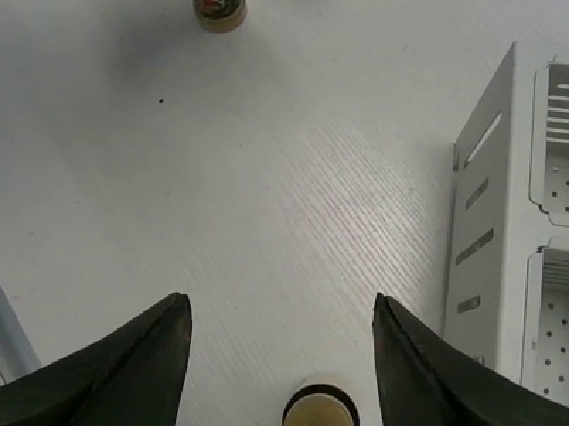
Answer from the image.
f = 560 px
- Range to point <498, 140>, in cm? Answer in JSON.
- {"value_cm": 27.7}
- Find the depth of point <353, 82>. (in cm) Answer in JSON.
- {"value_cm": 41.4}
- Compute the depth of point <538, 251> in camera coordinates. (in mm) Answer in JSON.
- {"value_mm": 240}
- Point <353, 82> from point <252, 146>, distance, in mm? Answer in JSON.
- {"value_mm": 88}
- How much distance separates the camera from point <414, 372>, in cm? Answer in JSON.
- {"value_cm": 9.5}
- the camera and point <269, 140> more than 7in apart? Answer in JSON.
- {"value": true}
